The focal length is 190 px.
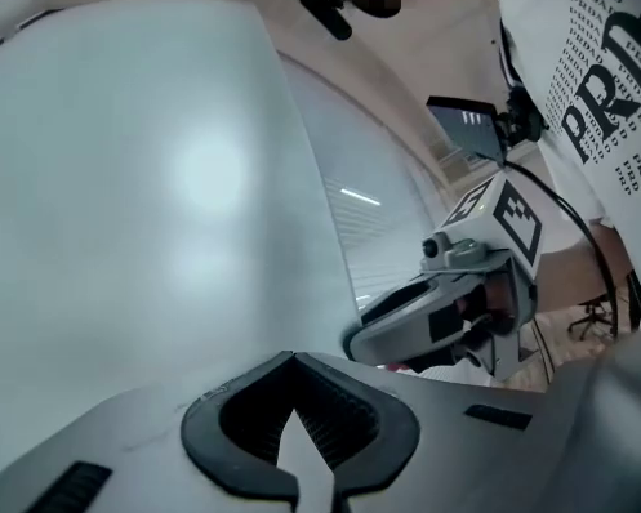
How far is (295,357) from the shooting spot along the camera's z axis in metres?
0.096

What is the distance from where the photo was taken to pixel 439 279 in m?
0.150

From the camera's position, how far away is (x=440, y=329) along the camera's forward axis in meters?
0.121

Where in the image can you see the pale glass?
(106, 214)

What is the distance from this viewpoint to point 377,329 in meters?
0.127

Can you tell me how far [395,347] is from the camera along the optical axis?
12.5 centimetres

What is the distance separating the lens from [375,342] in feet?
0.415
